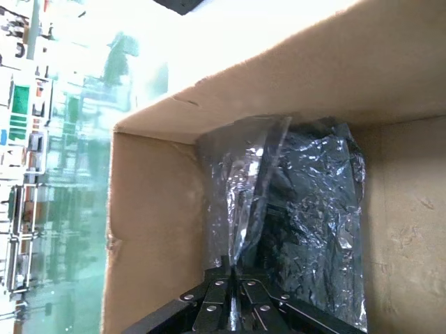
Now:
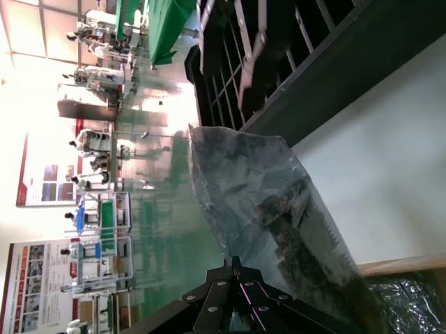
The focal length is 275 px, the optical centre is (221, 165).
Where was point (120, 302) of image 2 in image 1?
[26, 196]
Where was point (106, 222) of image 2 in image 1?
[19, 108]
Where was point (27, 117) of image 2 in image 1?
out of view
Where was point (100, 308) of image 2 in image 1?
[1, 198]
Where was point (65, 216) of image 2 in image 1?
out of view
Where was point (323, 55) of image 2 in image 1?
out of view
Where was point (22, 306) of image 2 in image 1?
out of view
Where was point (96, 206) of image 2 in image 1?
[8, 86]
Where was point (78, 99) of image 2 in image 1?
out of view
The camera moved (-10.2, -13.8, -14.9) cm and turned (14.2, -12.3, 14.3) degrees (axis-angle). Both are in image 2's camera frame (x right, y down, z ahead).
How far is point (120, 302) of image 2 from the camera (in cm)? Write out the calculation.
Same point in image 1: (26, 196)
Lens distortion: small
Without the rotation = (26, 196) rotated by (-14.2, 12.3, -14.3) degrees = (114, 300)
Parallax in x = 114 − 120 = -6 px, too small to triangulate
Depth by eye ≈ 549.1 cm
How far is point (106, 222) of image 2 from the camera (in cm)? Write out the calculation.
Same point in image 1: (19, 108)
Lens distortion: small
Without the rotation = (19, 108) rotated by (-14.2, 12.3, -14.3) degrees = (99, 218)
Parallax in x = 99 − 106 = -7 px, too small to triangulate
Depth by eye ≈ 583.4 cm
